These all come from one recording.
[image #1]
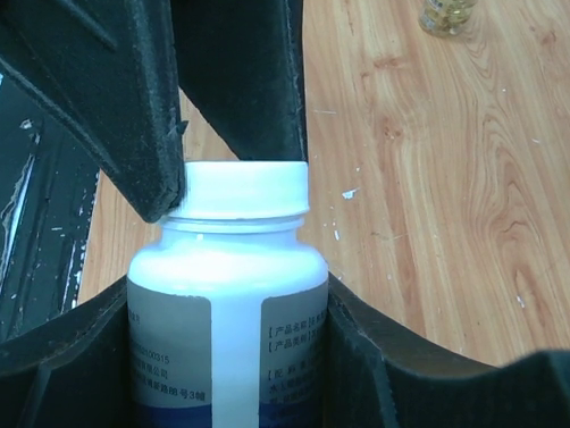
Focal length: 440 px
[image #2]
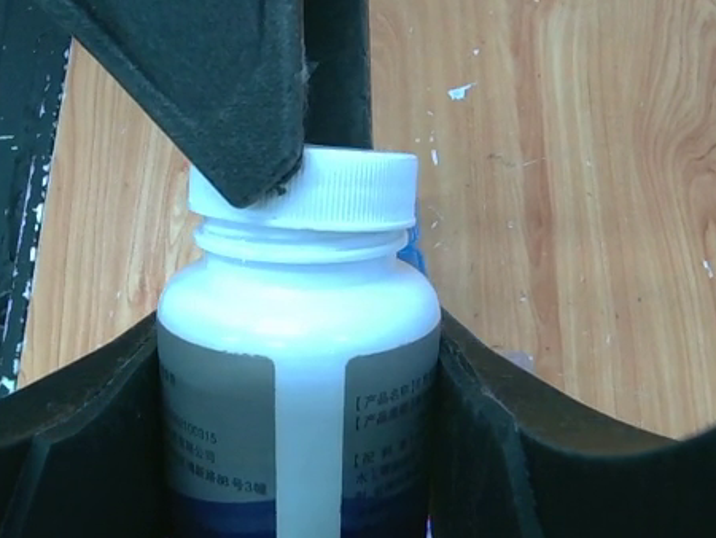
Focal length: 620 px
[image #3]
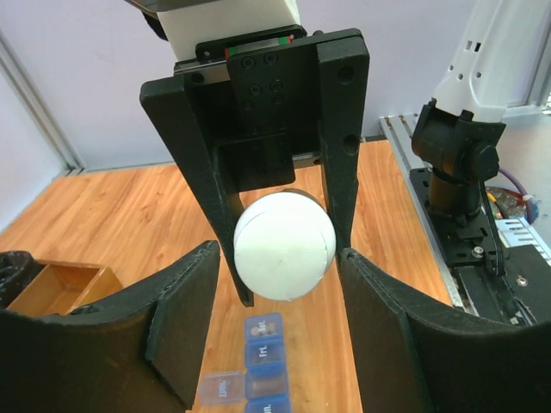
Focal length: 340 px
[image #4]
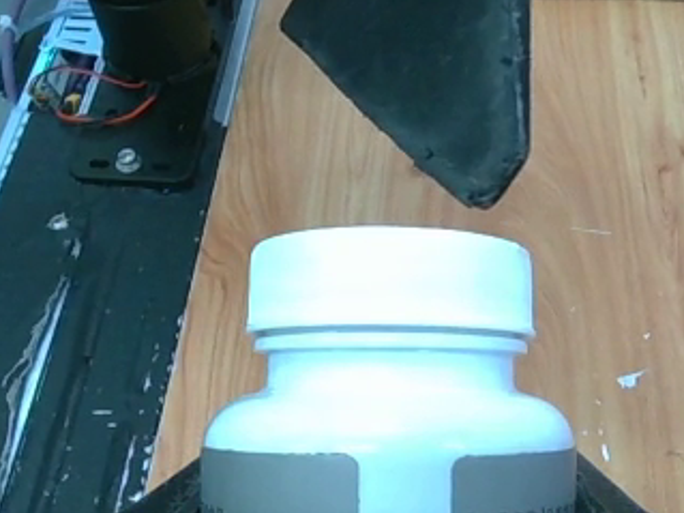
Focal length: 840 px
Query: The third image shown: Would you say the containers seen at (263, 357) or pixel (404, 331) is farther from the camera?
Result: containers seen at (263, 357)
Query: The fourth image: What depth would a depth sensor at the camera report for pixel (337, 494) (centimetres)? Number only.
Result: 8.9
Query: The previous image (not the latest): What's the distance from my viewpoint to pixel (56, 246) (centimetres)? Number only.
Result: 54.3
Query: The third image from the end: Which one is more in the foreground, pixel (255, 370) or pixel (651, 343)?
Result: pixel (255, 370)
